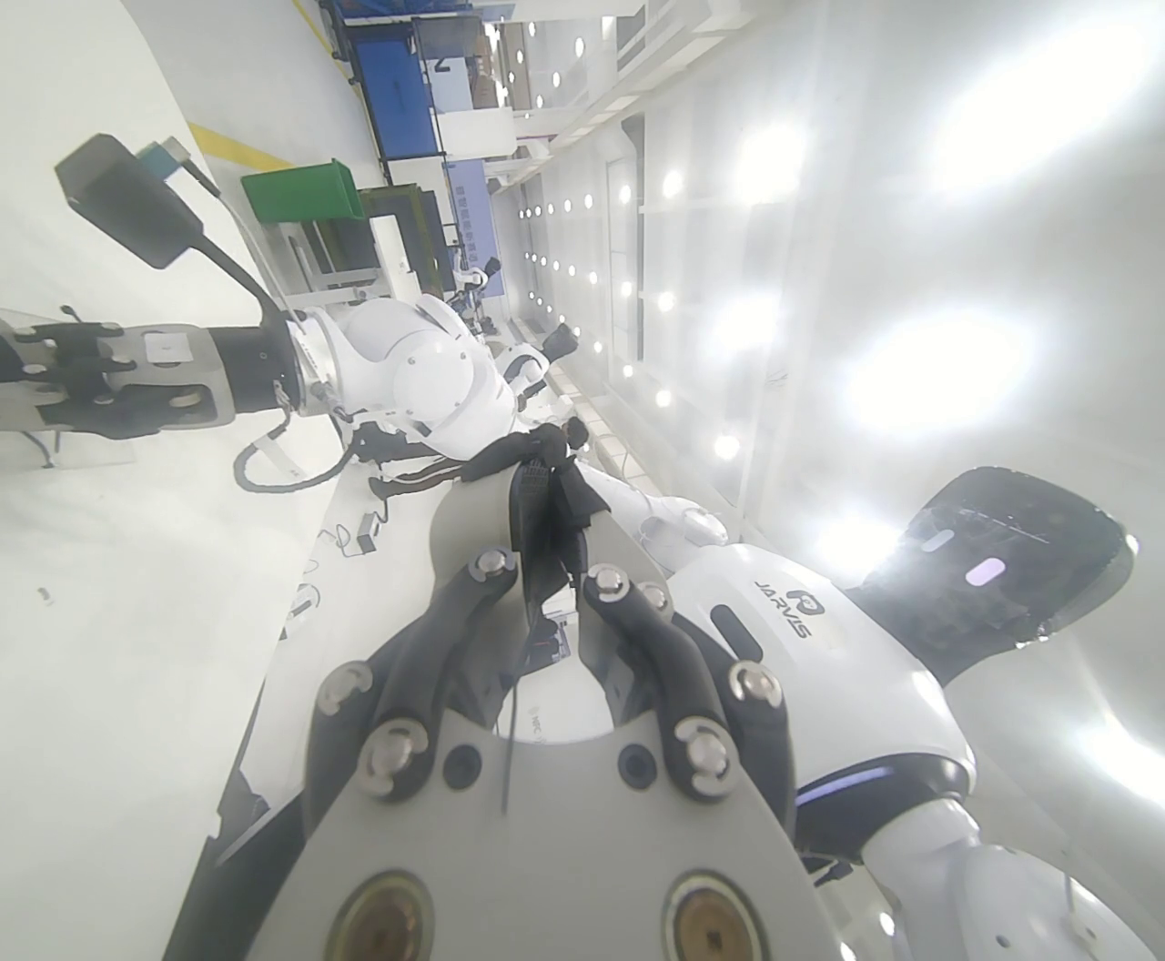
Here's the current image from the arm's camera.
To be in the horizontal centre of the wrist-camera image, the green bin at pixel (321,191) would need to be nudged to the right.
For horizontal centring in the image, the white label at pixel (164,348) has to move to the right.
The vertical direction in the picture that takes the white label to the green bin at pixel (321,191) is up.
Relative to the green bin at pixel (321,191), the white label in camera depth is closer.
